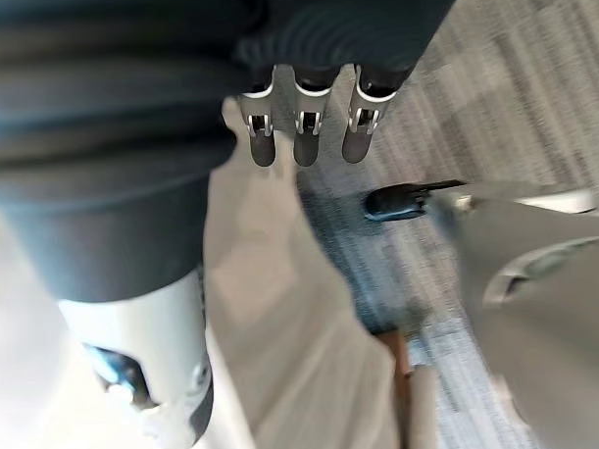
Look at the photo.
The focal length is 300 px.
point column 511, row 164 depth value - 0.570 meters.
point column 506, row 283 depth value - 0.215 meters.
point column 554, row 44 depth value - 0.530 meters.
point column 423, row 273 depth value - 0.632 meters.
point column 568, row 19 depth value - 0.520 meters.
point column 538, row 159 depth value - 0.561 meters.
